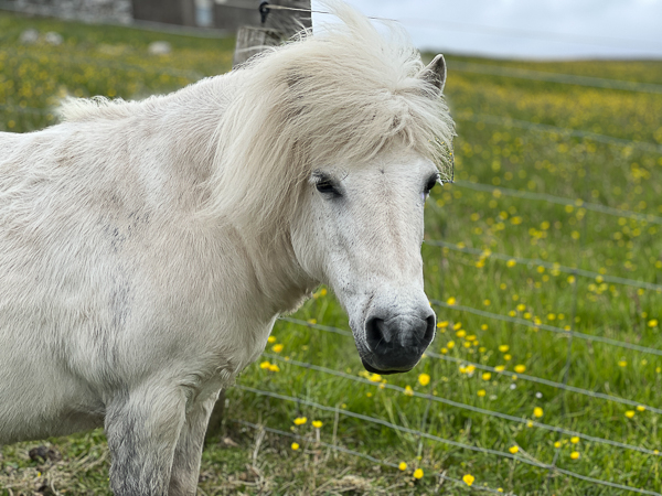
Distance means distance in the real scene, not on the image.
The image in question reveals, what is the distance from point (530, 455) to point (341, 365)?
102cm

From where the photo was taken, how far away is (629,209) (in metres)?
5.66

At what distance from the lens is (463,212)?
5551mm

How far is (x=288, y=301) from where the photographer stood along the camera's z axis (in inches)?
78.7

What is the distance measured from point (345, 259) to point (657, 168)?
6.72m

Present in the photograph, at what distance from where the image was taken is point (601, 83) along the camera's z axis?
4.43 m

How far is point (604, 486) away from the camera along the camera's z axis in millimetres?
2543

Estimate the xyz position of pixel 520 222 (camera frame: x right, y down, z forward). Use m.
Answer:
(1.62, -0.22, 5.21)

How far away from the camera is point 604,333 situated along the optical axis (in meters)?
3.62

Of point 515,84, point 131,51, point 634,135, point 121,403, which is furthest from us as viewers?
point 515,84

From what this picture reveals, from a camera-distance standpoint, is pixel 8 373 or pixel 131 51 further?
pixel 131 51

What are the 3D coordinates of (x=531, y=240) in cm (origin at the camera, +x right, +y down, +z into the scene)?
(160, -6, 485)

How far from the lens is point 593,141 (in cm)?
814

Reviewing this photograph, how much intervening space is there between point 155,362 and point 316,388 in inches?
53.3

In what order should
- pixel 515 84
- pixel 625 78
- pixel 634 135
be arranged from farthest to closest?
1. pixel 625 78
2. pixel 515 84
3. pixel 634 135

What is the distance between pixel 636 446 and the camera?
2.69 meters

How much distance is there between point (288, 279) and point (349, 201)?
0.44 m

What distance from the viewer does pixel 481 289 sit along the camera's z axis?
3879 millimetres

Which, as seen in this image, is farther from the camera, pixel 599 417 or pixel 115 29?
pixel 115 29

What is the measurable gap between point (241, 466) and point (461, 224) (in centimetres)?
309

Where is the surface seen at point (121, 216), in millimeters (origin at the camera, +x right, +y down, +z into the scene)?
(-613, -92, 1785)

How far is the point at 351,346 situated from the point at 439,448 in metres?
0.83
